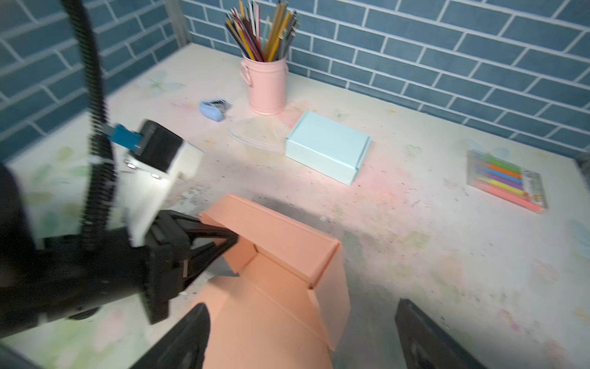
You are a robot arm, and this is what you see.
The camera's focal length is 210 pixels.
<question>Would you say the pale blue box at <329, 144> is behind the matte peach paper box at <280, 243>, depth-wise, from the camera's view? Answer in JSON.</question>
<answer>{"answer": true}</answer>
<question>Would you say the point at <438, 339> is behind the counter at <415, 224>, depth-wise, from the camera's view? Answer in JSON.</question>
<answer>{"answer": false}</answer>
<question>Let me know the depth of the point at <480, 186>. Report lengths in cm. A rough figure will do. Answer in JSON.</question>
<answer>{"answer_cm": 44}</answer>
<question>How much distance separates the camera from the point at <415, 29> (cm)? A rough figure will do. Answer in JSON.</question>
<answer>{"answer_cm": 48}</answer>
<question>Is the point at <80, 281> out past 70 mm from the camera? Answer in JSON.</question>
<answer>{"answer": true}</answer>
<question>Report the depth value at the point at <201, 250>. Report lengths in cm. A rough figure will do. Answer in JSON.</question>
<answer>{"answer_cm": 24}</answer>
